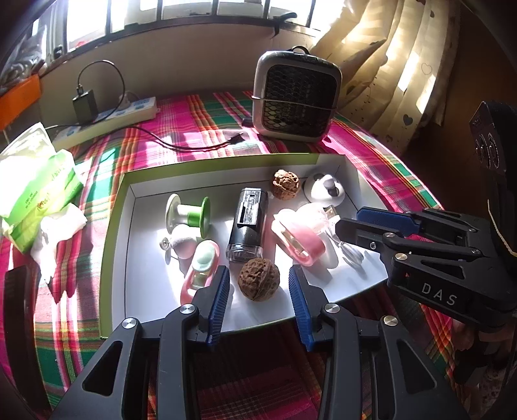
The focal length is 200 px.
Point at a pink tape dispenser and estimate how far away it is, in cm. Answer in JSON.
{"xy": [300, 241], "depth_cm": 14.5}
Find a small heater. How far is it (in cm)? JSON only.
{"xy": [297, 86], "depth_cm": 21.0}
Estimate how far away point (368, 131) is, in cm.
67.1
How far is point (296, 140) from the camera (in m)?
0.274
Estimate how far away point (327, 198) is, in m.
0.189
